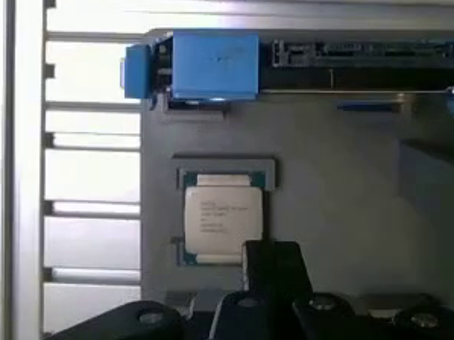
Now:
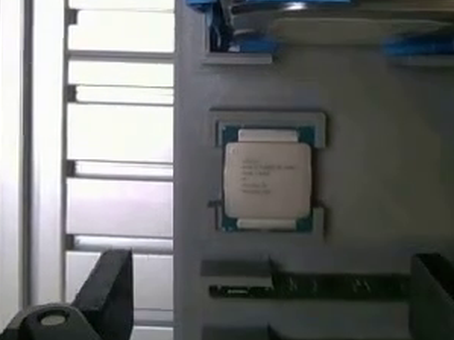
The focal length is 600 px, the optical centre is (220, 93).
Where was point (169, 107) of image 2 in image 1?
[137, 151]
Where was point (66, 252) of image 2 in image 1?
[44, 284]
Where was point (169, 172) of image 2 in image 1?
[138, 210]
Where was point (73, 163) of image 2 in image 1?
[51, 202]
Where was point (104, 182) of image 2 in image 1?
[79, 220]
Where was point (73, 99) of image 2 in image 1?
[50, 145]
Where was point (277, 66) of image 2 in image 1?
[230, 119]
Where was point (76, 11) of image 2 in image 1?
[53, 66]
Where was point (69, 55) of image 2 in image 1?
[46, 106]
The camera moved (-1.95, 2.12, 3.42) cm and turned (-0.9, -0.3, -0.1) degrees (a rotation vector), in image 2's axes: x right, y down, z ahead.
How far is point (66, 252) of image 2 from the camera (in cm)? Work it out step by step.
In image 1: (44, 284)
Lens distortion: small
Corrected for the turn = (44, 284) rotated by (0.9, 0.3, 0.1) degrees = (48, 273)
Parallax in y = 273 - 252 = 21 px
Pixels from centre = 273 - 93 = 180 px
Depth = (focal length * move down - pixels from centre * move ahead) / parallax = (600 * 2.12 - 180 * 3.42) / 21 = (1272 - 615.6) / 21 = 656.4 / 21 = 31.3 cm
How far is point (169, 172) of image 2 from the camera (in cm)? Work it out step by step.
In image 1: (138, 210)
Lens distortion: small
Corrected for the turn = (138, 210) rotated by (0.9, 0.3, 0.1) degrees = (141, 200)
Parallax in x = 141 - 169 = -28 px
Pixels from centre = 141 - 220 = -79 px
Depth = (focal length * move right - pixels from centre * move ahead) / parallax = (600 * (-1.95) - (-79) * 3.42) / (-28) = (-1170 - (-270.18)) / (-28) = -899.82 / (-28) = 32.1 cm
